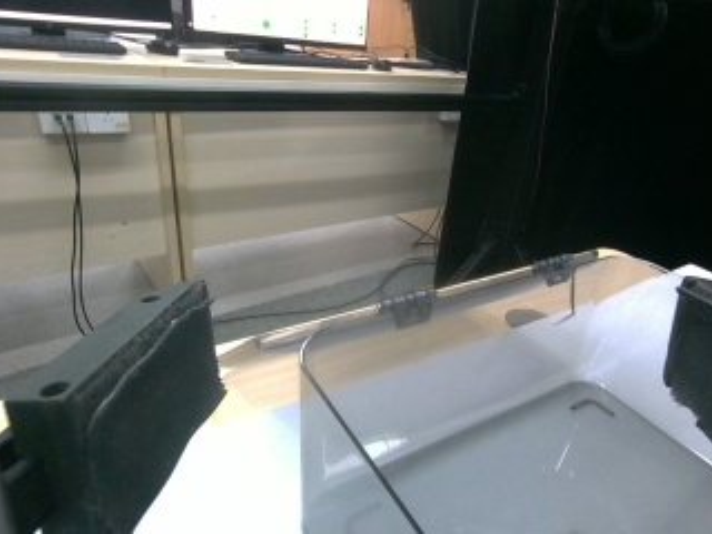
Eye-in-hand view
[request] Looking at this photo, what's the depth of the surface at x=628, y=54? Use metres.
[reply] The camera is 1.222 m from the surface at x=628, y=54.
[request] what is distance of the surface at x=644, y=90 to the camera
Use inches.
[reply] I'd estimate 47.4 in.
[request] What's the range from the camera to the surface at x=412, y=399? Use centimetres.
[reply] It's roughly 25.9 cm from the lens.
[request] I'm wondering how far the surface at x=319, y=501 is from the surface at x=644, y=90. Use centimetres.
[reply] About 139.0 cm, straight-line.
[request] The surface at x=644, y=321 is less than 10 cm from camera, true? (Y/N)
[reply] N
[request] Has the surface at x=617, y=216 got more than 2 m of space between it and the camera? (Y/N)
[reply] N
